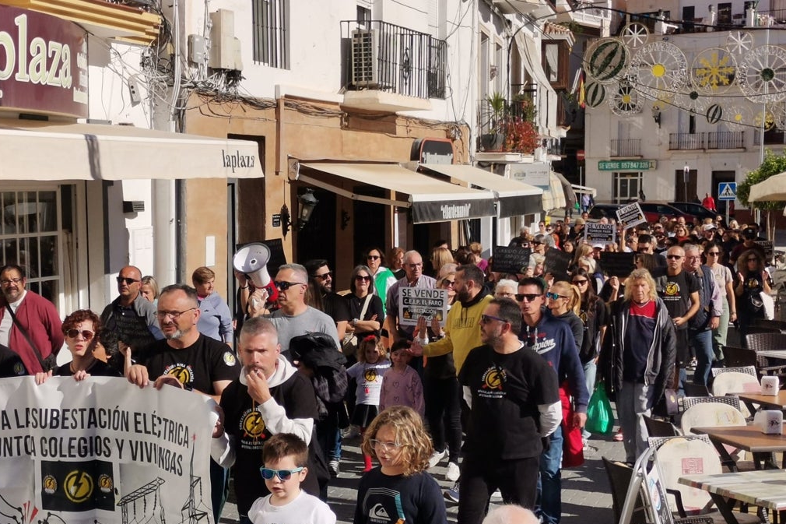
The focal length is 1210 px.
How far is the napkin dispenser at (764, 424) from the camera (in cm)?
818.0
